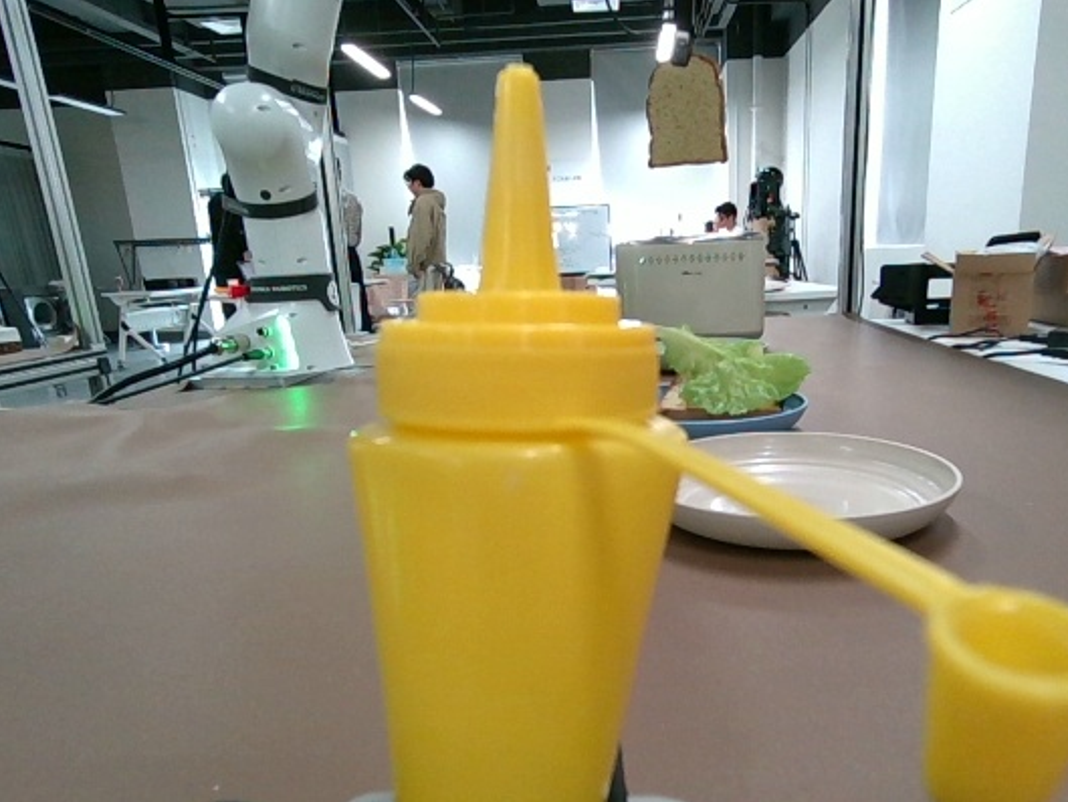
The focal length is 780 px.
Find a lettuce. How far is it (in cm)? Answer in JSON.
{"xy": [733, 378], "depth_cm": 71.1}
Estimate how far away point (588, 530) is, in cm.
9.1
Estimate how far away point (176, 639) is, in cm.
35.6
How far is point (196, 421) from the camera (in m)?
0.857
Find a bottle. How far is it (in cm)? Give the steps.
Position in the image: (513, 532)
Edges: (358, 495), (663, 548)
Size in the image = sqrt((663 - 358)^2 + (548 - 495)^2) = 310 px
Physical size ≈ 3.8 cm
Distance = focal length * physical size / size in the image = 780 * 3.8 / 310 = 9.6 cm
